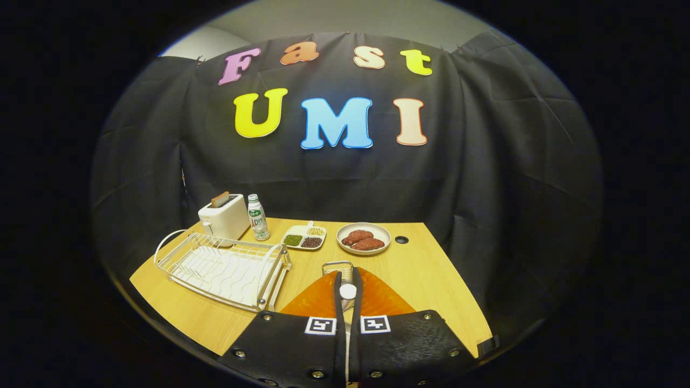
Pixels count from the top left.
### How far is pixel (365, 211) from where the picture was taken (inches)?
36.5

### Quick check: how far is pixel (405, 165) from pixel (365, 211) (inches)?
13.7

### How far from the camera would you say pixel (464, 110) is (inches)?
27.7

### What distance separates pixel (405, 165) from the camera (inches)?
33.6

